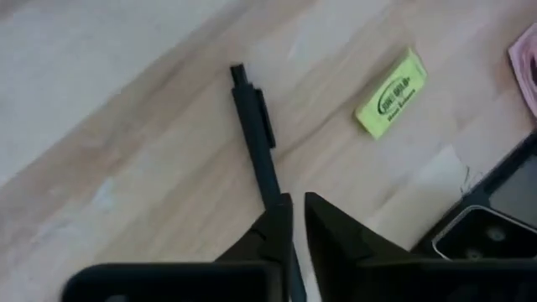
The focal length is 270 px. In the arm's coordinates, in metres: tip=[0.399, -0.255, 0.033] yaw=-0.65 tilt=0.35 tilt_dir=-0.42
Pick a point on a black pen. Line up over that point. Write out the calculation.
Black pen: at (255, 137)
Where the gripper would land: (272, 178)
Gap right in the picture ≈ -0.008 m
Gap up in the picture ≈ 0.020 m
Picture right, in the arm's axes = (cos(yaw), sin(yaw)) = (cos(-0.65), sin(-0.65)) = (0.796, -0.605)
Picture up, in the arm's axes = (-sin(yaw), cos(yaw)) = (0.605, 0.796)
Move = gap right × picture right + gap up × picture up = -0.008 × (0.796, -0.605) + 0.020 × (0.605, 0.796) = (0.006, 0.021) m
Goal = tip + move = (0.399, -0.255) + (0.006, 0.021) = (0.405, -0.234) m
Length of the move = √(0.006² + 0.021²) = 0.022 m
Lined up to begin with (within 0.02 m)? 0.022 ≥ 0.02, so no
